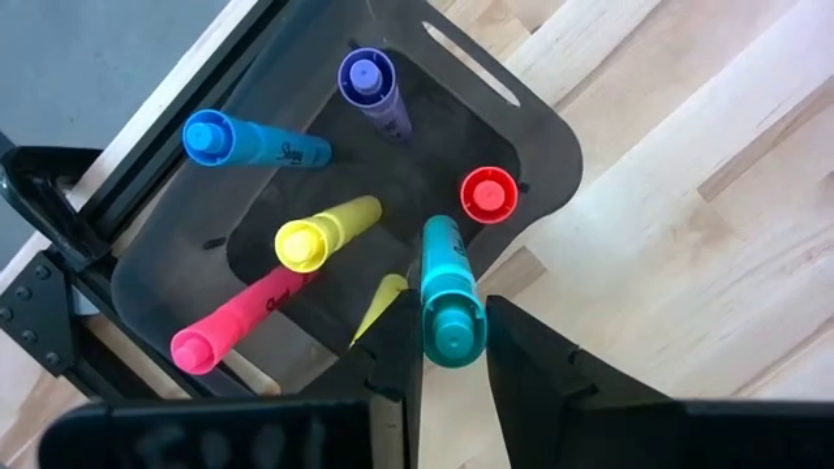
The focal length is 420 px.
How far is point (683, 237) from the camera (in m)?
0.25
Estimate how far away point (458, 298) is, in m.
0.10
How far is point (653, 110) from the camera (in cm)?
24.3
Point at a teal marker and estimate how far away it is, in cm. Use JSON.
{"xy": [452, 308], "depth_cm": 10.0}
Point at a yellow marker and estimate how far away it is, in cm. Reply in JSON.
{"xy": [310, 236], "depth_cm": 14.4}
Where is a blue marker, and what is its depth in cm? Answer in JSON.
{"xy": [224, 141], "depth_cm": 14.2}
